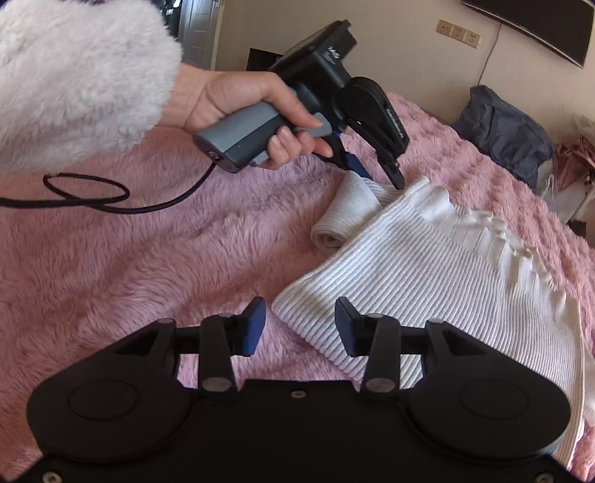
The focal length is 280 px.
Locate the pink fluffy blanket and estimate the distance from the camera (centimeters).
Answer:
(148, 260), 19.4 centimeters

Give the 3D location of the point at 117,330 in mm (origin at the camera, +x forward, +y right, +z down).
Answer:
(153, -125, 61)

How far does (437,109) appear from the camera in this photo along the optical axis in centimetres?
136.9

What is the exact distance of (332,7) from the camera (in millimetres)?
1449

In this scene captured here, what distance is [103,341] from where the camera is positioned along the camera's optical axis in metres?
0.144

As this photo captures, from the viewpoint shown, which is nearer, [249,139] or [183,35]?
[249,139]

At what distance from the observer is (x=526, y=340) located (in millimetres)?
198

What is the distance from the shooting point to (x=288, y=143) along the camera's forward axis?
0.239 m

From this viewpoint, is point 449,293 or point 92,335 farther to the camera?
point 449,293

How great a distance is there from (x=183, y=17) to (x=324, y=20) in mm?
2109

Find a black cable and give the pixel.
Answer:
(111, 200)

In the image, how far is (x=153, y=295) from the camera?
17.7cm

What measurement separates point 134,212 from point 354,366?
0.691 feet

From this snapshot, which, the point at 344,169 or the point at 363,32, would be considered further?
the point at 363,32

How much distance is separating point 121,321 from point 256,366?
0.324 ft

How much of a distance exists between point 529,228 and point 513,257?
6.87 inches

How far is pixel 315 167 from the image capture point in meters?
0.333

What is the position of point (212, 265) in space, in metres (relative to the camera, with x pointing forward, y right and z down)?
(0.207, -0.067, 0.019)

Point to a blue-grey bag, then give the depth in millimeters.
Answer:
(501,130), 994 millimeters

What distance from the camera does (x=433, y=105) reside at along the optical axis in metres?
1.375
